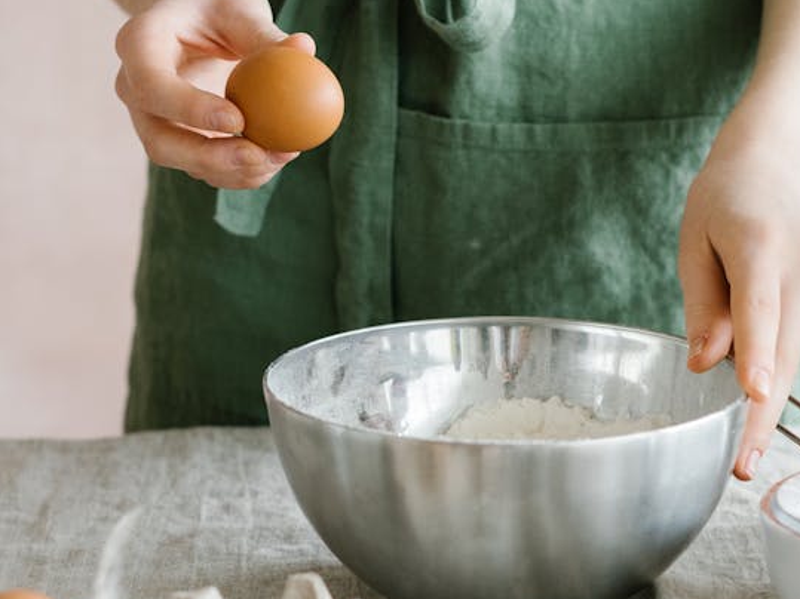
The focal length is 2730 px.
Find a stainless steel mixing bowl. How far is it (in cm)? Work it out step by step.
Position in the image: (505, 487)
Edge pixels: (278, 451), (726, 473)
Apparent size = √((726 − 278)² + (473 − 451)²) = 449 px
Actual size ≈ 19.5 cm
Distance = focal length × actual size / apparent size = 2730 × 19.5 / 449 = 118.6 cm
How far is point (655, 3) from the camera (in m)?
1.548
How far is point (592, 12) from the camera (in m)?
1.539
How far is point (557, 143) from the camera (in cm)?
153.9
